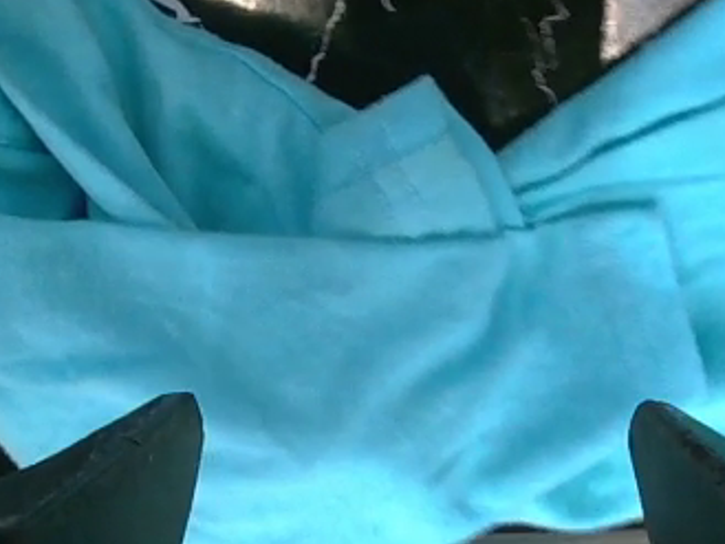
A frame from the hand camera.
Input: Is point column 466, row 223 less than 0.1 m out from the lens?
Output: No.
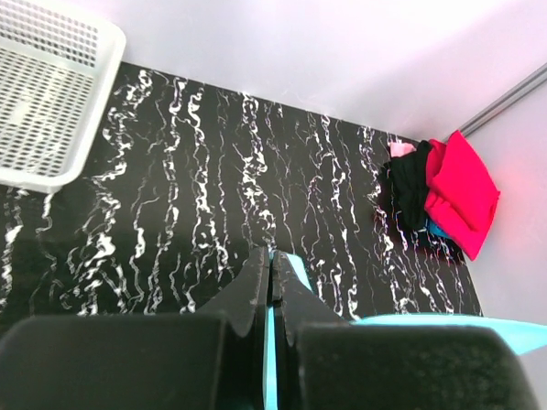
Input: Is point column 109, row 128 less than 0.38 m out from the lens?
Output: No.
